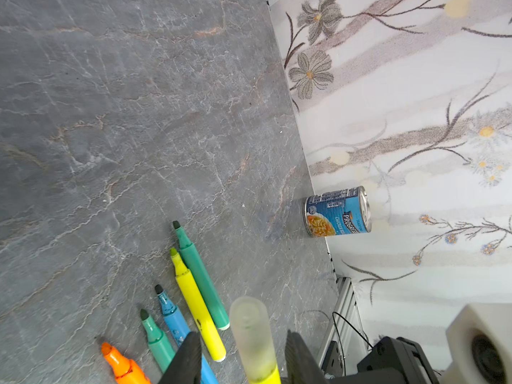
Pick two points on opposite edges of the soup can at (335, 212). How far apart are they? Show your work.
Physical size ≈ 7.9 cm
Edge pixels: (334, 191), (338, 234)
Size in pixels = sqrt((338 - 334)^2 + (234 - 191)^2) = 43 px
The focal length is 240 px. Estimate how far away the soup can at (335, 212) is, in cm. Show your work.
Distance from the camera = focal length * physical size / size in pixels = 240 * 7.9 / 43 = 44.1 cm
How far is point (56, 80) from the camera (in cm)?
17.5
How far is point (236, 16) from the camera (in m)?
0.395
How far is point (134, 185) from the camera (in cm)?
21.1
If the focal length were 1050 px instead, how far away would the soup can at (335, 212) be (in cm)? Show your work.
Distance from the camera = focal length * physical size / size in pixels = 1050 * 7.9 / 43 = 192.9 cm
